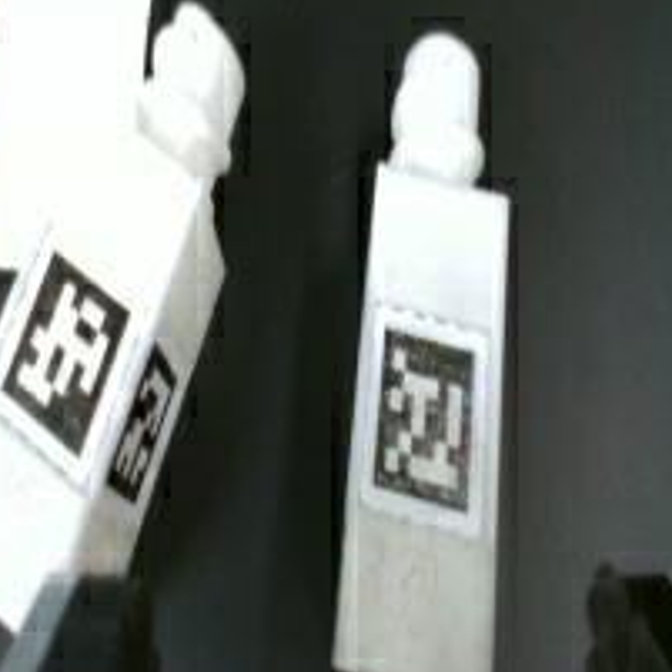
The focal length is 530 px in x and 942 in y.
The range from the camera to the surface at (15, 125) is 156 millimetres.
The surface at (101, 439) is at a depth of 111 millimetres.
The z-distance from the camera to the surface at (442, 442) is 112 millimetres.
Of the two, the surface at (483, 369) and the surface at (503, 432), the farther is the surface at (503, 432).
